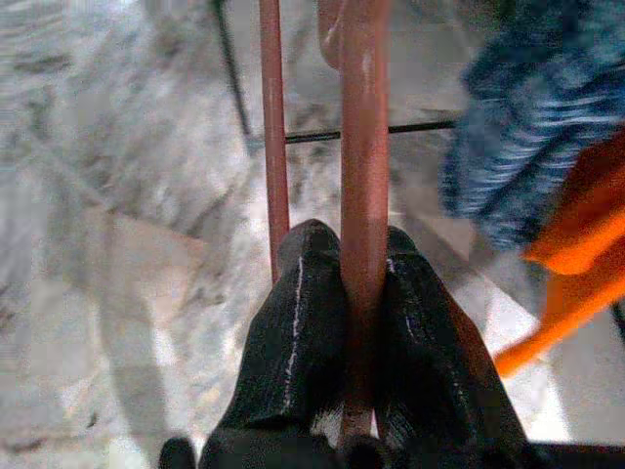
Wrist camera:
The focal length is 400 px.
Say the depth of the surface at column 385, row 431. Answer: 2.6 inches.
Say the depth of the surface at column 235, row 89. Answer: 33.0 inches.
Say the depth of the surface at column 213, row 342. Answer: 31.4 inches.
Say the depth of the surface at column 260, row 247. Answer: 34.1 inches.
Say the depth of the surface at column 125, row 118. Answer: 39.6 inches.
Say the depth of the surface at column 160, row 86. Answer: 41.1 inches.
